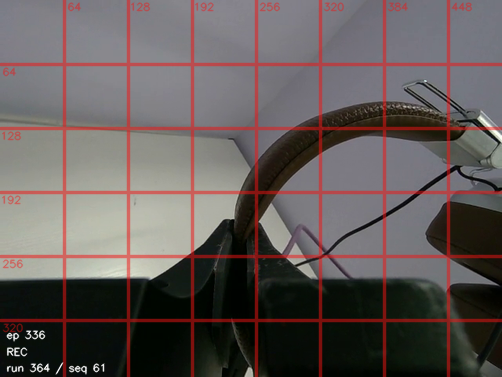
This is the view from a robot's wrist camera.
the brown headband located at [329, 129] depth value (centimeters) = 11.6
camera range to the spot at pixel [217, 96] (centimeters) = 80.2
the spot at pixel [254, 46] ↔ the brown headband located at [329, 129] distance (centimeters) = 67.3
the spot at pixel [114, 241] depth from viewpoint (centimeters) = 53.2
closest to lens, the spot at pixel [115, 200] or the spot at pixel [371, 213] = spot at pixel [115, 200]
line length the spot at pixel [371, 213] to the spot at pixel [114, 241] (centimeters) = 61.2
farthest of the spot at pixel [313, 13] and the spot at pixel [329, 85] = spot at pixel [329, 85]
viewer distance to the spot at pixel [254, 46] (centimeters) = 71.0
